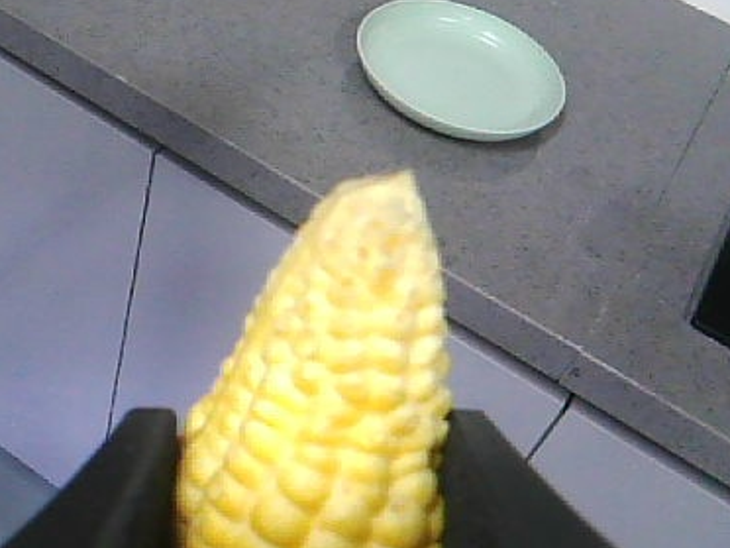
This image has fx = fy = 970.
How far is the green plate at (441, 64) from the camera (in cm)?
88.0
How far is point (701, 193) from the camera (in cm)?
87.1
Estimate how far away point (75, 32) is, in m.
0.821
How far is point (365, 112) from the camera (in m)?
0.837
